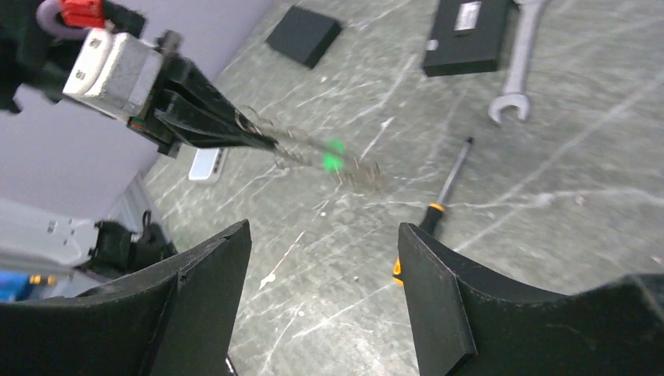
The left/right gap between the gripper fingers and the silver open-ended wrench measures 21.8 cm to the right.
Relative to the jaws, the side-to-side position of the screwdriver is 12.0 cm to the right.
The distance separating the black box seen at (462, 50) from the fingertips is 40.5 cm.
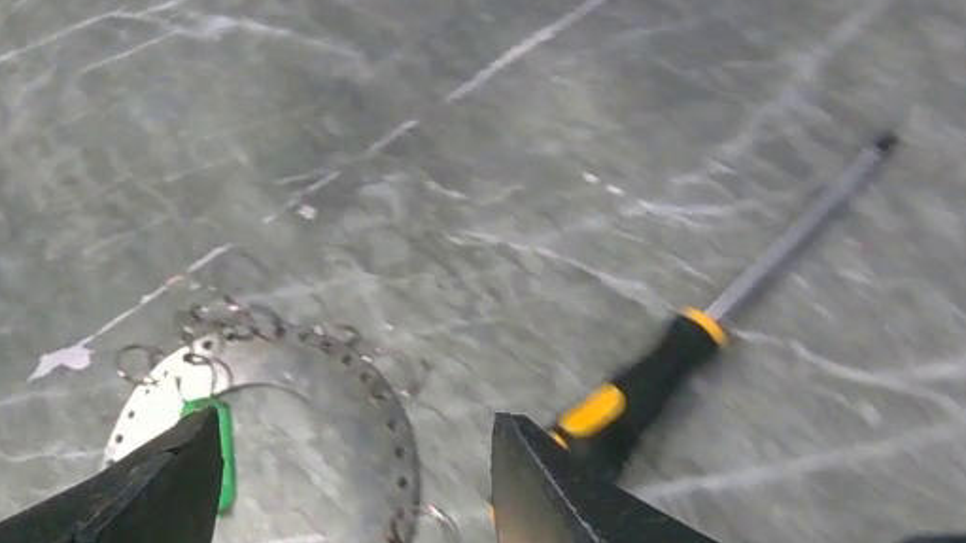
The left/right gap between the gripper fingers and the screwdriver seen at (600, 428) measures 7.6 cm to the right.
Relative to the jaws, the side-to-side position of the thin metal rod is 16.9 cm to the right.
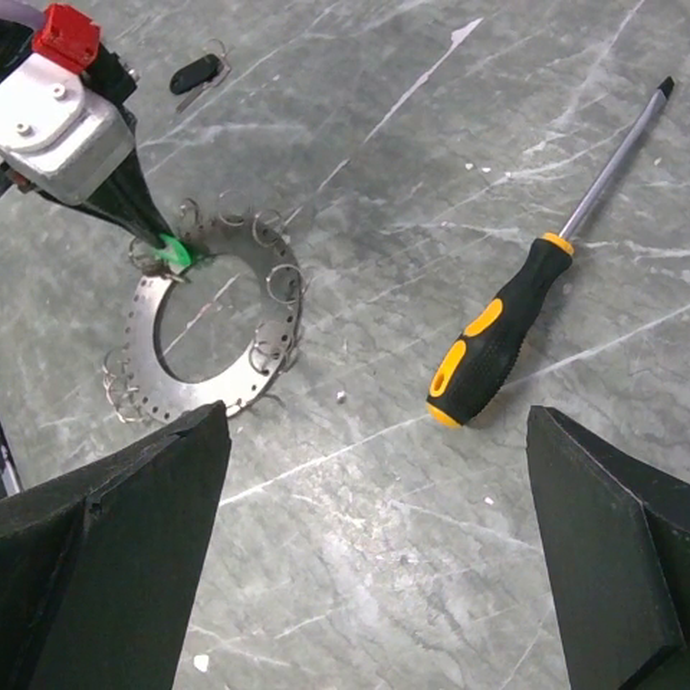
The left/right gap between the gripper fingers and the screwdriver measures 4.0 cm to the right.
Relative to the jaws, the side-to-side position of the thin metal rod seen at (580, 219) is 9.2 cm to the right.
